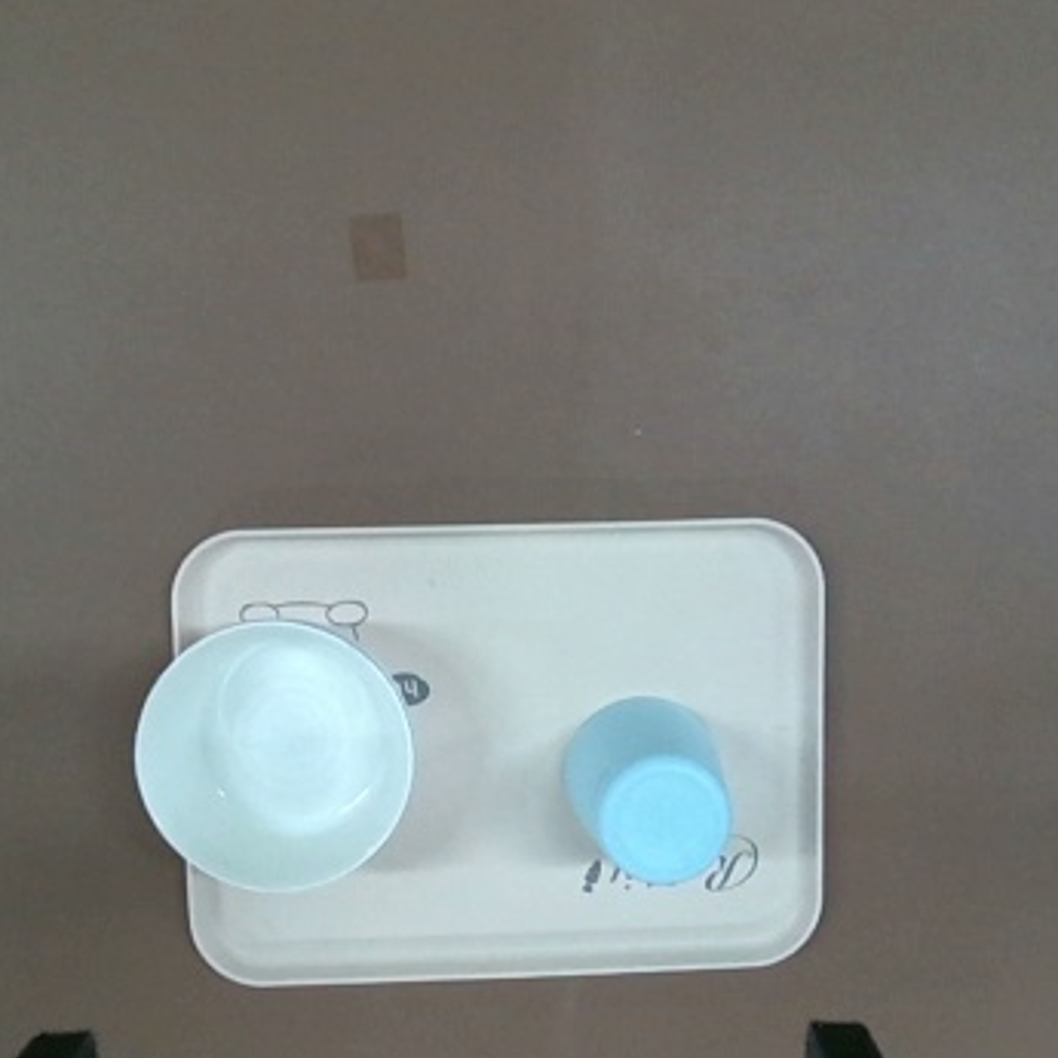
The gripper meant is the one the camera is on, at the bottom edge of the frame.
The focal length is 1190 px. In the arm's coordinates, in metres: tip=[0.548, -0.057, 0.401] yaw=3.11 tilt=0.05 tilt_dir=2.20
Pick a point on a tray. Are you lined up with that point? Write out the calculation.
Tray: at (507, 630)
Spot straight below the gripper: (488, 624)
Gap right in the image ~ 0.009 m
Gap up in the image ~ -0.004 m
Image right, in the arm's axes = (cos(yaw), sin(yaw)) = (cos(3.11), sin(3.11)) = (-1.000, 0.032)
Image up, in the arm's axes = (-sin(yaw), cos(yaw)) = (-0.032, -1.000)
Move = gap right * image right + gap up * image up = 0.009 * (-1.000, 0.032) + (-0.004) * (-0.032, -1.000) = (-0.009, 0.004) m
Target = tip + move = (0.548, -0.057) + (-0.009, 0.004) = (0.539, -0.053) m
Length of the move = sqrt((-0.009)**2 + 0.004**2) = 0.010 m
Lined up (within 0.02 m)? 0.010 < 0.02, so yes
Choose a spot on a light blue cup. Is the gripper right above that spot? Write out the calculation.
Light blue cup: at (642, 768)
Spot straight below the gripper: (488, 624)
Gap right in the image ~ 0.063 m
Gap up in the image ~ -0.048 m
Image right, in the arm's axes = (cos(yaw), sin(yaw)) = (cos(3.11), sin(3.11)) = (-1.000, 0.032)
Image up, in the arm's axes = (-sin(yaw), cos(yaw)) = (-0.032, -1.000)
Move = gap right * image right + gap up * image up = 0.063 * (-1.000, 0.032) + (-0.048) * (-0.032, -1.000) = (-0.061, 0.050) m
Target = tip + move = (0.548, -0.057) + (-0.061, 0.050) = (0.487, -0.007) m
Length of the move = sqrt((-0.061)**2 + 0.050**2) = 0.079 m
Lined up (within 0.02 m)? 0.079 >= 0.02, so no
